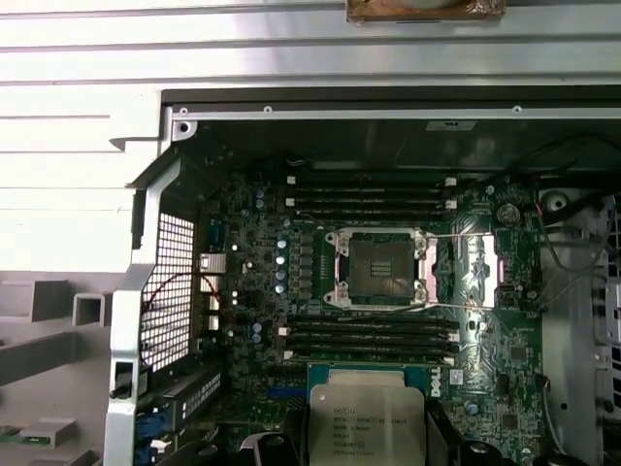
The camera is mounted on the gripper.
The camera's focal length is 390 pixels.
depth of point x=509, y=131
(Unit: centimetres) 23.4
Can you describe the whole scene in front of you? You are looking down into an open computer case with a green Dell motherboard inside. An open processor socket sits between two banks of memory slots, and a processor is held in the gripper at the bottom edge of the view. The case rests among grey metal surfaces, with some cables along its right side.
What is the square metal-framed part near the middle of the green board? An empty CPU socket.
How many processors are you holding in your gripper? You are holding one processor.
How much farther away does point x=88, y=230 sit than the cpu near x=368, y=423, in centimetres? 26.8
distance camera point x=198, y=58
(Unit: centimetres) 40.6
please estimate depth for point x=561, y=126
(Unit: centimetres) 22.1
